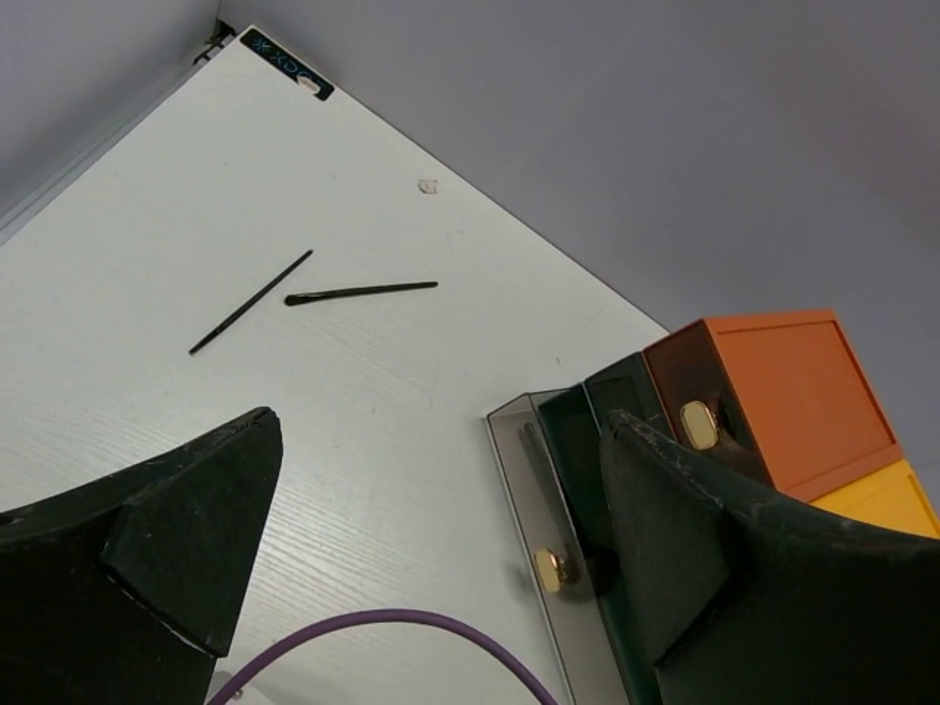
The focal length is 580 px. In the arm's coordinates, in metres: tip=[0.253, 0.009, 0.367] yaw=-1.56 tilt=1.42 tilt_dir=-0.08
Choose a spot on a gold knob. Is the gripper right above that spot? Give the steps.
Gold knob: pixel (552, 569)
Spot straight below the gripper: (190, 584)
Error right in the image ≈ 0.294 m
Error up in the image ≈ 0.030 m
Image right, in the arm's axes = (cos(yaw), sin(yaw)) = (cos(-1.56), sin(-1.56)) = (0.011, -1.000)
Image up, in the arm's axes = (-sin(yaw), cos(yaw)) = (1.000, 0.011)
Move = error right · image right + error up · image up = 0.294 · (0.011, -1.000) + 0.030 · (1.000, 0.011) = (0.033, -0.294) m
Goal = tip + move = (0.253, 0.009) + (0.033, -0.294) = (0.286, -0.285) m
Length of the move = √(0.033² + (-0.294)²) = 0.296 m
Lined up (within 0.02 m)? 0.296 ≥ 0.02, so no
